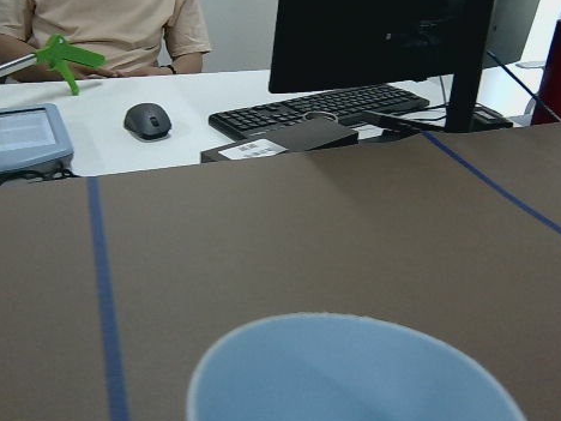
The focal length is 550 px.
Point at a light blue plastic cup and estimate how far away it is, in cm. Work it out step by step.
Pixel: (276, 404)
Edge pixels: (192, 379), (494, 379)
Size in the image = 494 - 192 = 302 px
Real size ≈ 9.7 cm
Depth = focal length * real size / size in the image = 550 * 9.7 / 302 = 17.7 cm
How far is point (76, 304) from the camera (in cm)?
38.4
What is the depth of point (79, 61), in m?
1.089
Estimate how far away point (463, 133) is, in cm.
72.4
